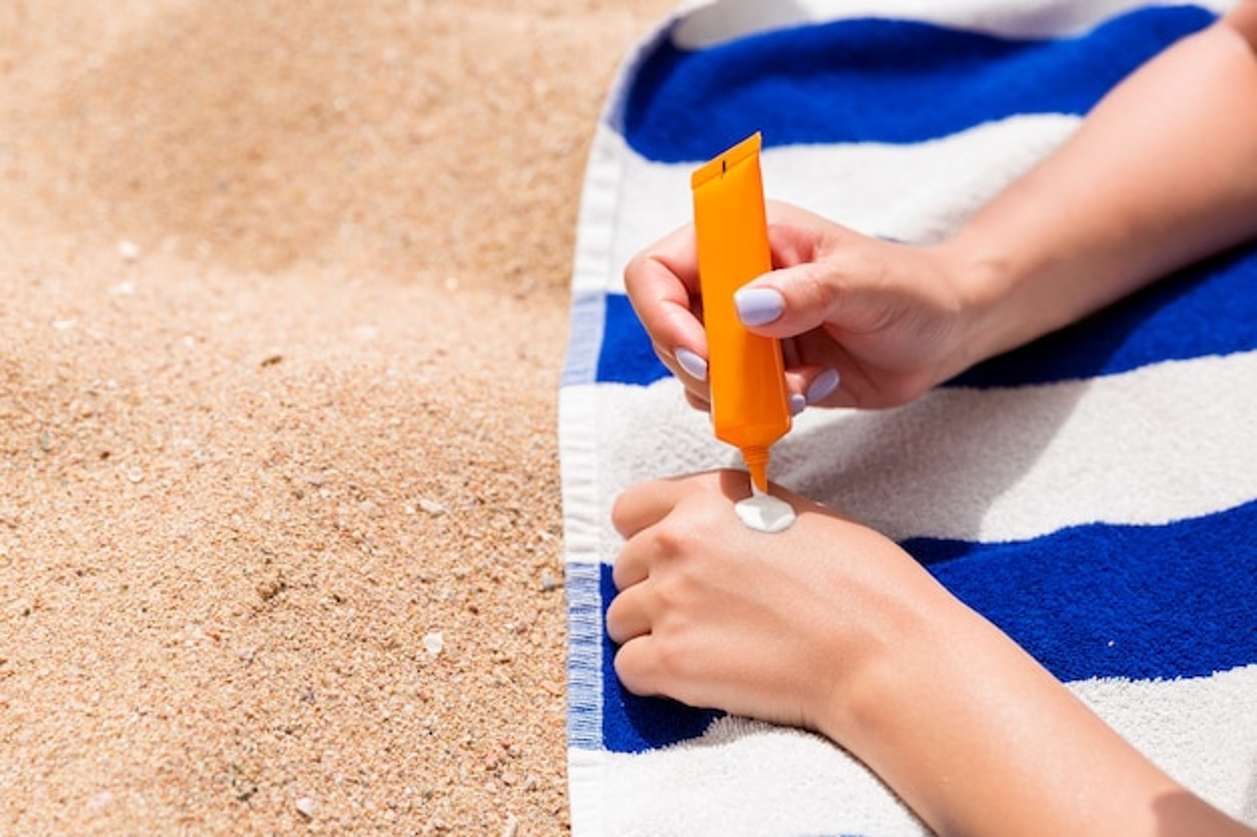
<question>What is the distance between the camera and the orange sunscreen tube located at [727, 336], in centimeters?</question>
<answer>The orange sunscreen tube located at [727, 336] sits about 67.5 cm away.</answer>
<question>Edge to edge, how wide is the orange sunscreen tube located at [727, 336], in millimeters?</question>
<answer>About 28 mm.</answer>
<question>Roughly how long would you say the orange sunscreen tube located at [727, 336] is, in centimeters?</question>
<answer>It comes to about 11.8 cm.</answer>
